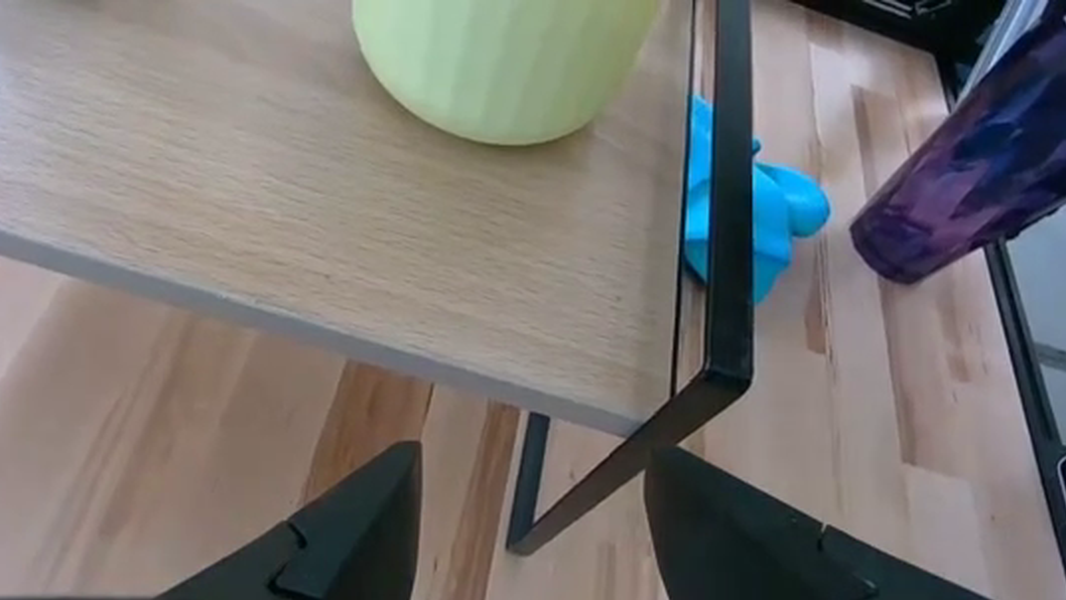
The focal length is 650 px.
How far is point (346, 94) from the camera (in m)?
0.189
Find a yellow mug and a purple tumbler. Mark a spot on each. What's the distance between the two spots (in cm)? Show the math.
Yellow mug: at (507, 70), depth ≈ 16.3 cm
Purple tumbler: at (1023, 148), depth ≈ 33.1 cm
Gap in the image plane ≈ 27.7 cm
Depth gap = 33.1 - 16.3 = 16.8 cm
Straight-line distance = sqrt(gap in the image plane^2 + depth gap^2) = sqrt(27.7^2 + 16.8^2) = 32.4 cm
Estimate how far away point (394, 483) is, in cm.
8.6
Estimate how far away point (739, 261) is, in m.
0.146
